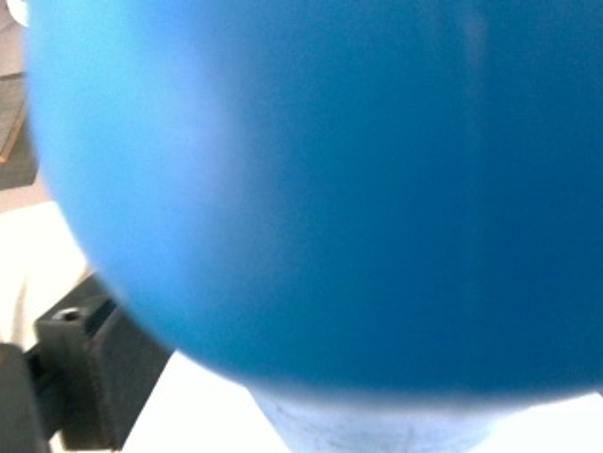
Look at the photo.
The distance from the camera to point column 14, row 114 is 1413 millimeters.
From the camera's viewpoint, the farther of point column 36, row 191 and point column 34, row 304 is point column 36, row 191.
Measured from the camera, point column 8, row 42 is 1750 millimeters away.
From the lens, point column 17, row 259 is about 383 millimeters away.
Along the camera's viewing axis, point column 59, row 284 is 388 millimeters out.
